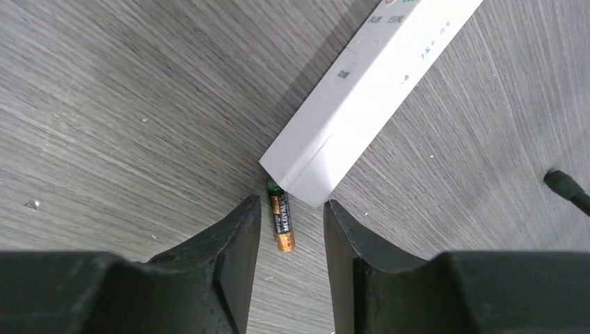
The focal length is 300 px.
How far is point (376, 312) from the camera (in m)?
0.059
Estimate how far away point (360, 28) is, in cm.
13.9
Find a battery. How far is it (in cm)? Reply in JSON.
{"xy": [285, 232], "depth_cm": 15.9}
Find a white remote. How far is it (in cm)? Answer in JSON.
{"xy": [404, 35], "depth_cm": 11.8}
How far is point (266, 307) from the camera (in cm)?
18.8
